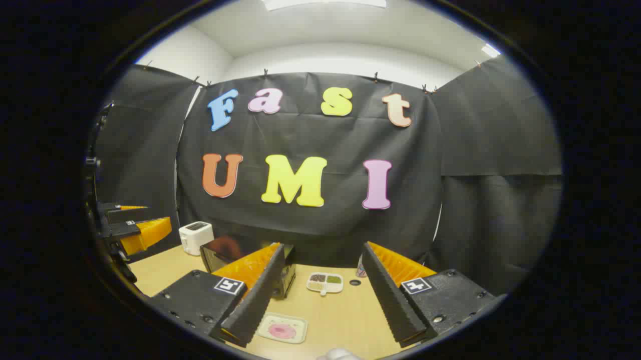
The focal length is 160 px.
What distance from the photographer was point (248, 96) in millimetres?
902

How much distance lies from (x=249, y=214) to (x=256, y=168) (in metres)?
0.317

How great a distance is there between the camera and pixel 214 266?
1.477ft

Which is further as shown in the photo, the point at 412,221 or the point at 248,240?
the point at 412,221

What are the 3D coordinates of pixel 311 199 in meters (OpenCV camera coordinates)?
(-0.054, 0.098, 0.883)

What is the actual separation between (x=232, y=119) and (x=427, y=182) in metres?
1.374

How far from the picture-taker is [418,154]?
34.01 inches

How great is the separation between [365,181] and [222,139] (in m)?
0.979

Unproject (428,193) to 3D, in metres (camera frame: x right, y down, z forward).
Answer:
(0.668, 0.068, 0.840)

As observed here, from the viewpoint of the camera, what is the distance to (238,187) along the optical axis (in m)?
0.887

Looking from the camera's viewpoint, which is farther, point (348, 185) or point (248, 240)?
point (348, 185)

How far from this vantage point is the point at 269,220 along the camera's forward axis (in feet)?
2.893

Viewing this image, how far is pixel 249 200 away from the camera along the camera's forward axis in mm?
884

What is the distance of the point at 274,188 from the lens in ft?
2.927

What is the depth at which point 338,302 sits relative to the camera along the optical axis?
45.1 centimetres

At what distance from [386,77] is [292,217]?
1.378 metres
